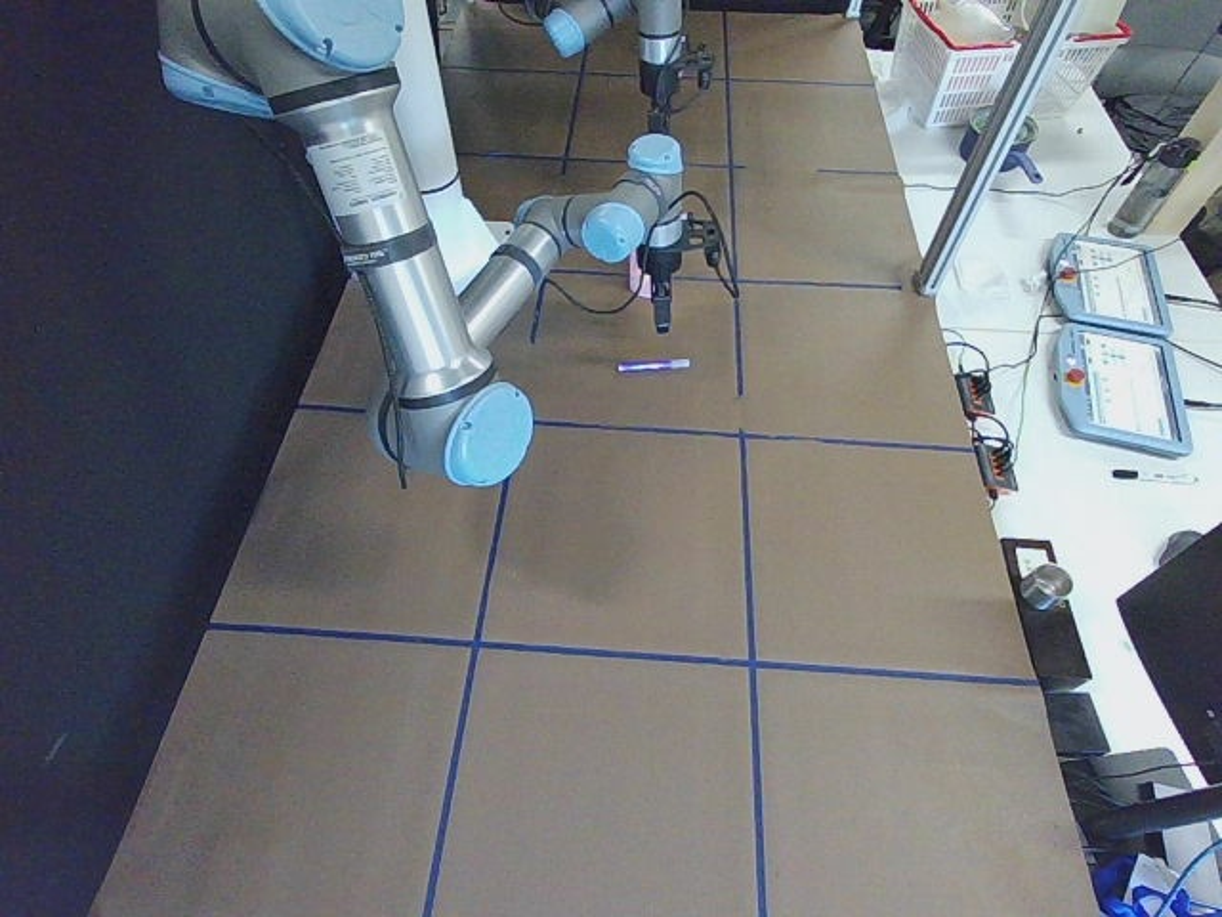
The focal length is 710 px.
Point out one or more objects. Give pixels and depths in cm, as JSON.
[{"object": "white plastic basket", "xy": [953, 60], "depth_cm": 180.5}, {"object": "aluminium frame post", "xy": [978, 190], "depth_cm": 123.6}, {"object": "metal cup", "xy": [1047, 585], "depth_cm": 109.2}]
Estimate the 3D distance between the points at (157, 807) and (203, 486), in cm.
48.5
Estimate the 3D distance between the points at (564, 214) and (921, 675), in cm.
82.7
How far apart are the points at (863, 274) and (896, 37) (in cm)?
102.8
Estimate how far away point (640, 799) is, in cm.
90.6
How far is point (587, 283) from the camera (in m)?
1.459
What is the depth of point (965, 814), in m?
0.896
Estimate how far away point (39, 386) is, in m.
0.792
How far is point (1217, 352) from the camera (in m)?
1.496
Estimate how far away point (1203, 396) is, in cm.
142.6
